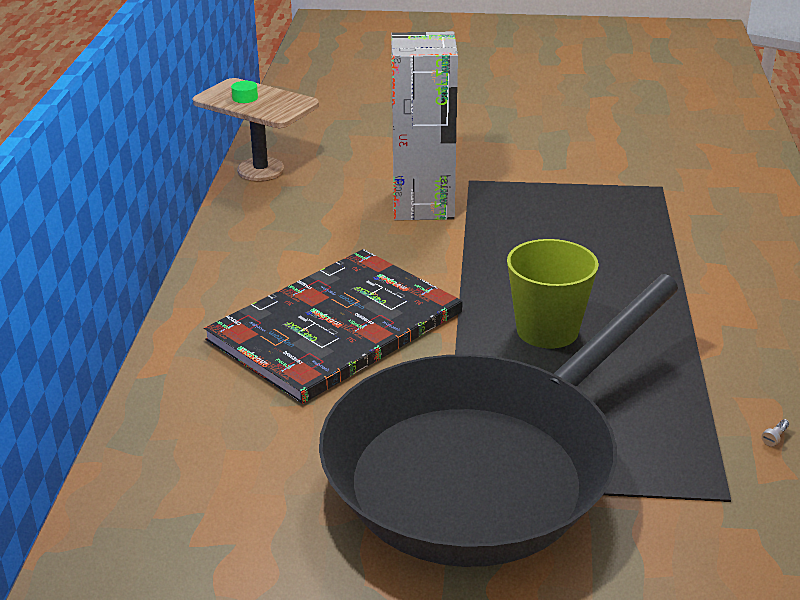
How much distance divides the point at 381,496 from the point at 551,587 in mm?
159

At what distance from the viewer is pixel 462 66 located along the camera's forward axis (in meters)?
1.76

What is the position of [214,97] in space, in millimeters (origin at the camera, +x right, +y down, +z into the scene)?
(-223, -244, 1422)

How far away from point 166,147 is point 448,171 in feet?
1.33

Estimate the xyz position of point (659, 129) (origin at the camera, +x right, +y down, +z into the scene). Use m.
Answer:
(0.344, -0.226, 1.565)

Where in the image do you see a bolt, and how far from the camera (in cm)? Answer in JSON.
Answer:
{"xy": [774, 433], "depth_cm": 101.1}

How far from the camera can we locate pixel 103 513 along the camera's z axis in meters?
0.95

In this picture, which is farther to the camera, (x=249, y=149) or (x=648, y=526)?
(x=249, y=149)

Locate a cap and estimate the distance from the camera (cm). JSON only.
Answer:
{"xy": [244, 91], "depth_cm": 139.8}

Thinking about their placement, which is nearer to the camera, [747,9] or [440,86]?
[440,86]

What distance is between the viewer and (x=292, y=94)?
56.20 inches

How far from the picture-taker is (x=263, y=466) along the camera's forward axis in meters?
1.00

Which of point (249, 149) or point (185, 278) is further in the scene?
point (249, 149)

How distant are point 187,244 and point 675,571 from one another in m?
0.67

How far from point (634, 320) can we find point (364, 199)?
0.44 metres

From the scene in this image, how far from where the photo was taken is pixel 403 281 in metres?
1.22

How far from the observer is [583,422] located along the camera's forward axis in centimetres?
99.6

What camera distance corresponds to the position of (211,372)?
1115 millimetres

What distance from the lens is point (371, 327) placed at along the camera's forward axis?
1148 mm
